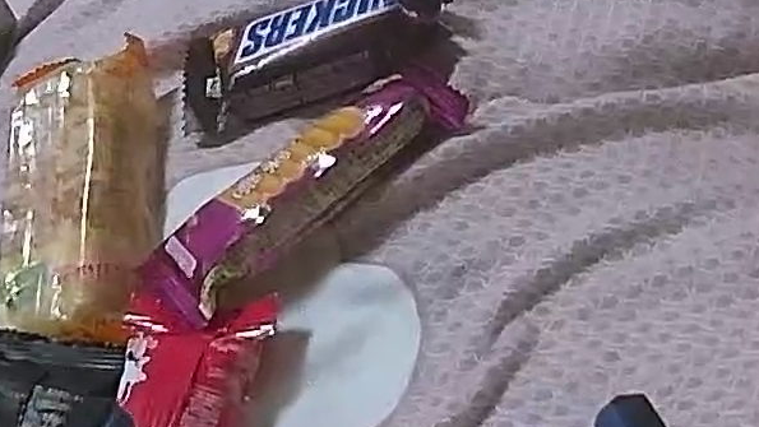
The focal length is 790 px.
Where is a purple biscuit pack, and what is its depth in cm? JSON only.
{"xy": [325, 166], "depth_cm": 18.6}
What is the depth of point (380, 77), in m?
0.216
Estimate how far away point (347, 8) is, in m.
0.214
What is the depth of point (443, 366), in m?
0.166
